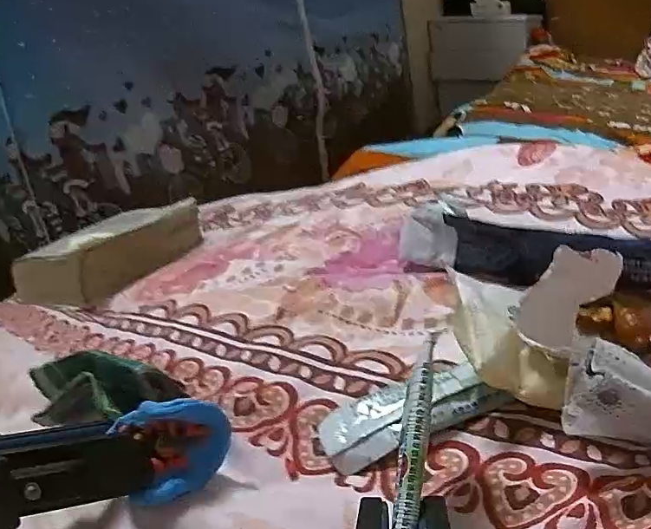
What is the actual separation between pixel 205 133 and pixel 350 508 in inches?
39.20

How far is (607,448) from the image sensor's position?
0.126m

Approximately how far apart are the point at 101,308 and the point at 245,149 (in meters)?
0.883

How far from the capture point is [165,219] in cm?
37.6

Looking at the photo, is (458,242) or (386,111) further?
(386,111)

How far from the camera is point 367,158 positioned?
702 millimetres

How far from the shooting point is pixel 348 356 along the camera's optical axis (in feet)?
0.622

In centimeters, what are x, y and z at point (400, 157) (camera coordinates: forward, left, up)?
(68.2, -9.4, 14.1)

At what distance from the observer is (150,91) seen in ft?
2.999

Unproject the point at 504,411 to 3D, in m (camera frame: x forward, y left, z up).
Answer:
(0.152, -0.054, -0.044)

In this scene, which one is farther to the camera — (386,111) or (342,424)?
(386,111)

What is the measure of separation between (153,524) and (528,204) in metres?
0.232

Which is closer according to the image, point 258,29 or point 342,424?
point 342,424

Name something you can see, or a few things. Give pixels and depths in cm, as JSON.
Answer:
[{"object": "flat toothpaste-style packet", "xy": [413, 456], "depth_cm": 11.1}]

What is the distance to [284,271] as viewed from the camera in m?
0.276

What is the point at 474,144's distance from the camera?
66.8 cm

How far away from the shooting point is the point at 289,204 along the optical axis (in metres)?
0.388

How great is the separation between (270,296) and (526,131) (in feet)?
2.461
